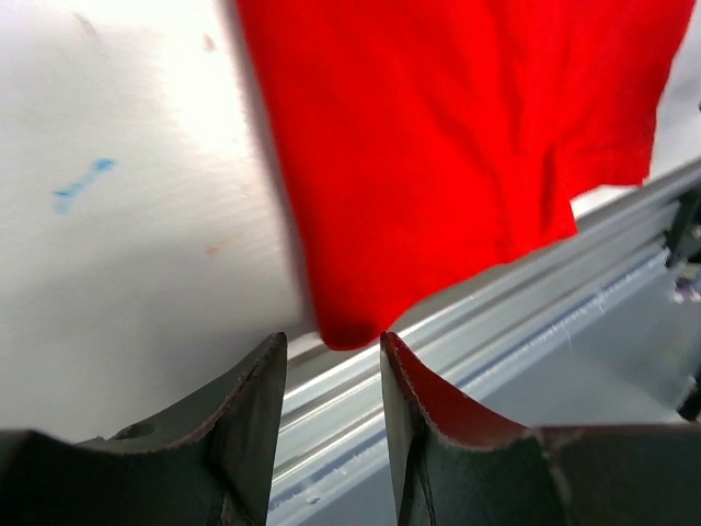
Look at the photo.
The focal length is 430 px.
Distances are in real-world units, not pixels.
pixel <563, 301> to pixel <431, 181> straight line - 173 millimeters
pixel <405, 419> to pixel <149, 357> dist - 83 millimeters
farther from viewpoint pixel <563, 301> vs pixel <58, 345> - Pixel <563, 301>
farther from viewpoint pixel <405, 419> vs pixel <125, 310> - Pixel <125, 310>
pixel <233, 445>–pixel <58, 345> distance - 63 millimeters
